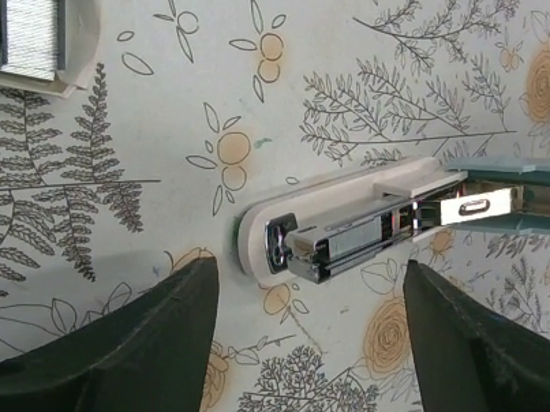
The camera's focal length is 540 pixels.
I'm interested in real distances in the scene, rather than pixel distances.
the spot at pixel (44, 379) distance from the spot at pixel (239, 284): 4.8 inches.
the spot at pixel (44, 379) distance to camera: 2.8 inches.
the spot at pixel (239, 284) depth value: 7.5 inches.
